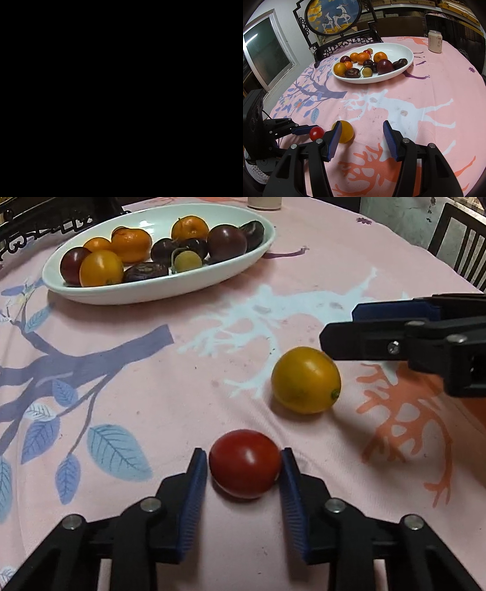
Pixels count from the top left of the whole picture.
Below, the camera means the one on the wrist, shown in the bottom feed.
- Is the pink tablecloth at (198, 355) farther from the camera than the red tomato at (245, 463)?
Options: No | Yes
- Yes
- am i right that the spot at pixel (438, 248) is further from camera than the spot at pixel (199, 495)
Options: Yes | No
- Yes
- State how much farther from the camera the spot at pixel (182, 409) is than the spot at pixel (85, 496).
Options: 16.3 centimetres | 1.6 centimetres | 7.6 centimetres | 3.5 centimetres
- 3.5 centimetres
